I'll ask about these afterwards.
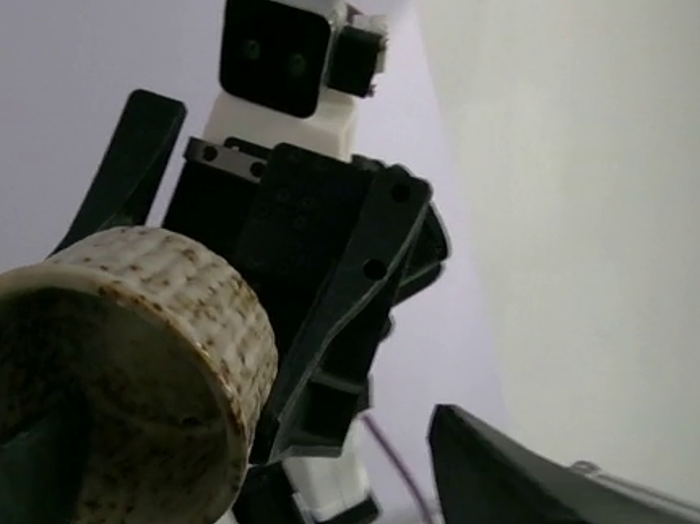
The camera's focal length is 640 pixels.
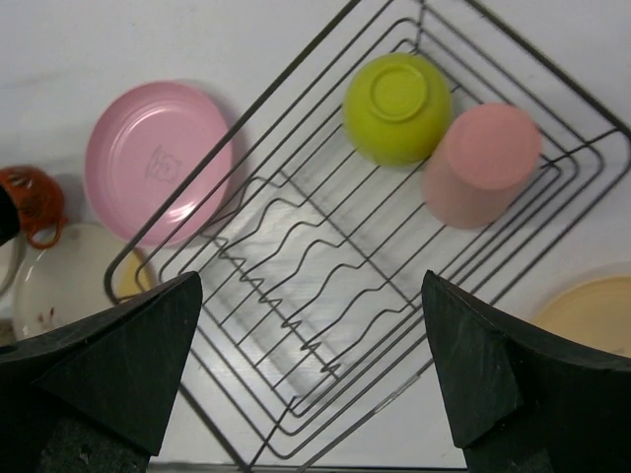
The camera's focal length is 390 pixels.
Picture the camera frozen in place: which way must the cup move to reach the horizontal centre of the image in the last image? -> right
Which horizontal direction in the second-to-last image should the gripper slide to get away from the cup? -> right
